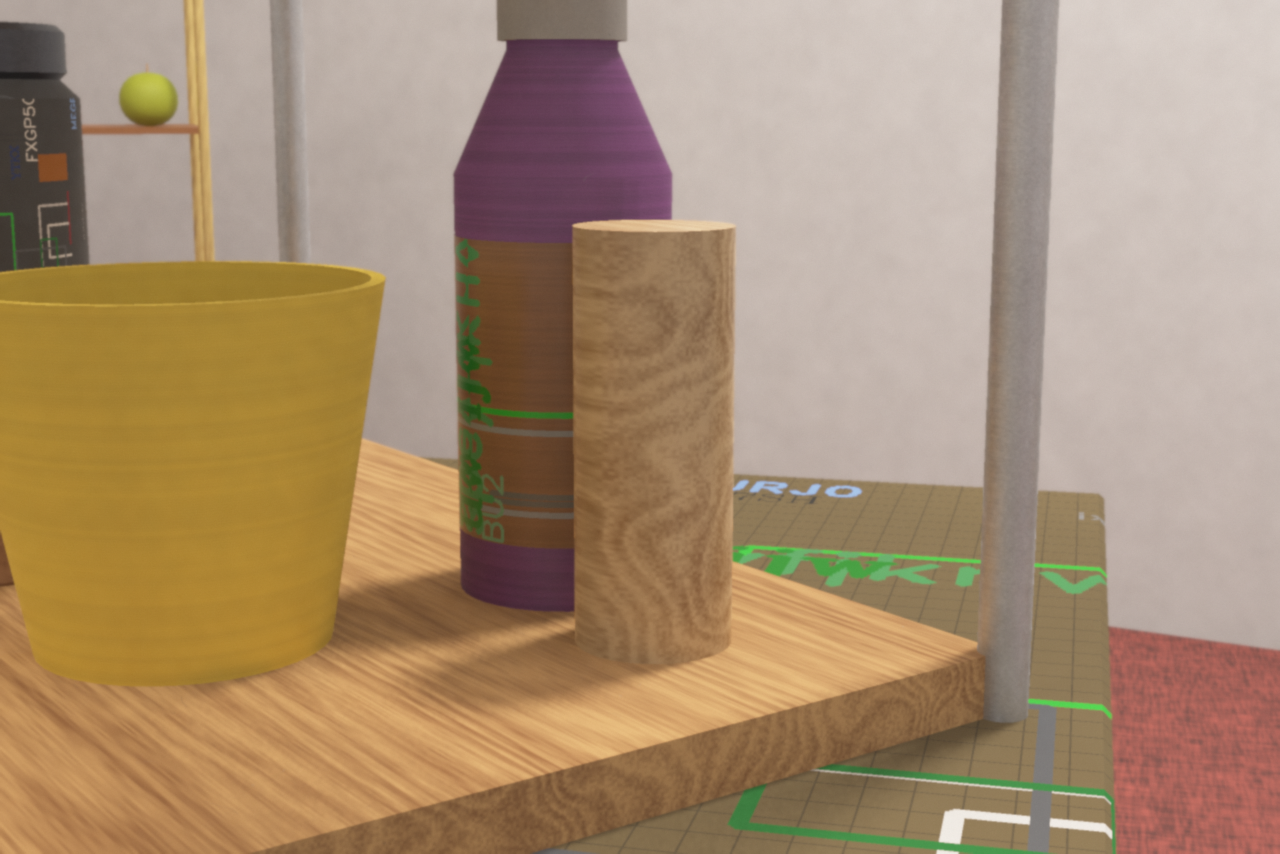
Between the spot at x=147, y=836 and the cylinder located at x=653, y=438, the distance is 13 centimetres.
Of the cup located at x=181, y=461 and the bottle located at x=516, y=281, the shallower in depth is the cup.
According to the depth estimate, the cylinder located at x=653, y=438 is 36 centimetres from the camera.
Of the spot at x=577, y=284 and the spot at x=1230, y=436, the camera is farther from the spot at x=1230, y=436.
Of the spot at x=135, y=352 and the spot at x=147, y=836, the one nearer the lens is the spot at x=147, y=836.
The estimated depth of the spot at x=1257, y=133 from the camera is 238 centimetres.
